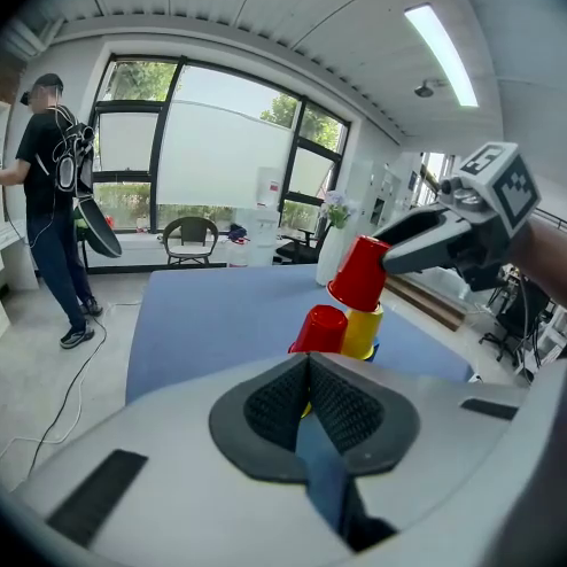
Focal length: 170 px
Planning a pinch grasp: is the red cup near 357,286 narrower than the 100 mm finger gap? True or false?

true

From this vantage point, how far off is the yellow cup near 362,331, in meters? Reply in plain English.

The range from the camera to the yellow cup near 362,331 is 0.237 m.

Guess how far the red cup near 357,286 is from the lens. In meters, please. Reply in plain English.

The red cup near 357,286 is at a depth of 0.191 m.

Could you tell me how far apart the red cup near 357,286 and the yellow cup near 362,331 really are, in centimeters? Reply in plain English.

From the red cup near 357,286 to the yellow cup near 362,331 it is 8.6 cm.

